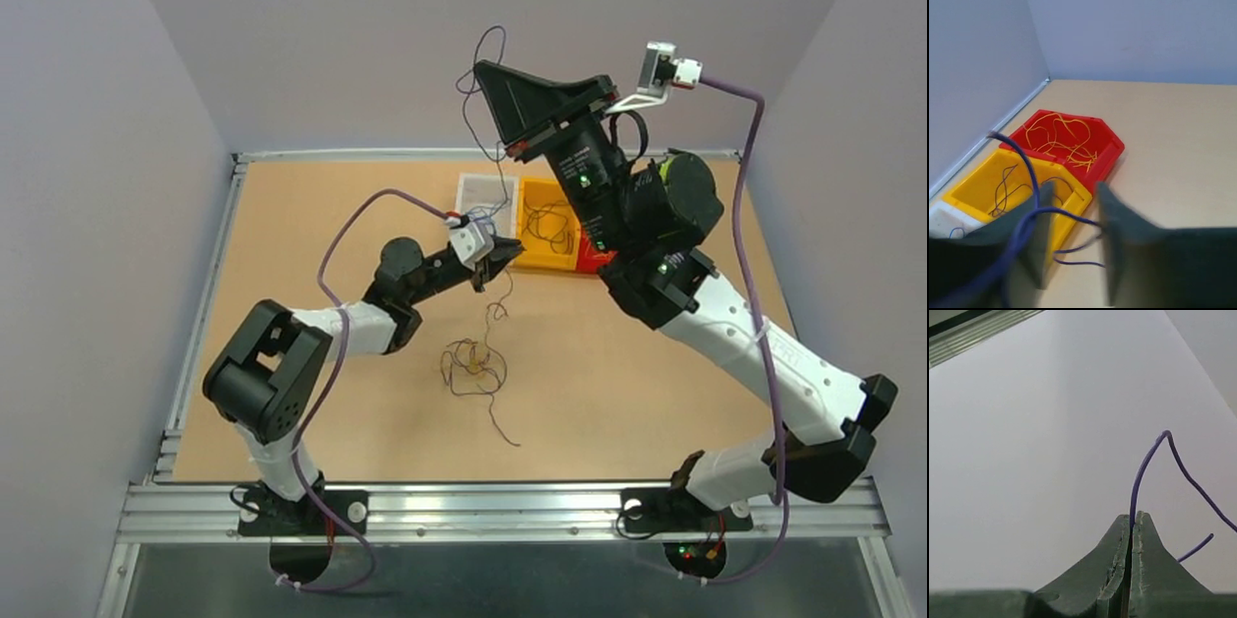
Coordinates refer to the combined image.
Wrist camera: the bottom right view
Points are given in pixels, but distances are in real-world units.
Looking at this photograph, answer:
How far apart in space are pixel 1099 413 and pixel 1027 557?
0.282 m

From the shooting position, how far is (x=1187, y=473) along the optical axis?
2.436 ft

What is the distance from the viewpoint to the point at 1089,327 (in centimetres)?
74.0

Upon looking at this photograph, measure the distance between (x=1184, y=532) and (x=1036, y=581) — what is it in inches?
11.27

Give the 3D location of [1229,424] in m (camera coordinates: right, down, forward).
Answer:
(0.305, -0.083, 0.777)

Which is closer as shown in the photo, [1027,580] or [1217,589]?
[1027,580]

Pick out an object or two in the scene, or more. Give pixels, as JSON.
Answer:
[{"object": "thin blue cable", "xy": [1144, 465]}]

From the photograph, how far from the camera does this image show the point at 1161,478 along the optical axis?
2.411 feet

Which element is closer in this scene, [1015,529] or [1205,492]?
[1015,529]

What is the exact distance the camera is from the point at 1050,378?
28.06 inches

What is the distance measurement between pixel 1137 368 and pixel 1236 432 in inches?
9.74

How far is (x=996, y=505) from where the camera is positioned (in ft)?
2.196

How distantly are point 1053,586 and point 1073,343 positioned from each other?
691mm

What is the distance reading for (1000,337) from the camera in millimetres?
708

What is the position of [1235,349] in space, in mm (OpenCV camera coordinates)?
(277, -211, 678)

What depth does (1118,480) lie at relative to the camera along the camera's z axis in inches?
28.11

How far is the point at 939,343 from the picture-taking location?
2.299m
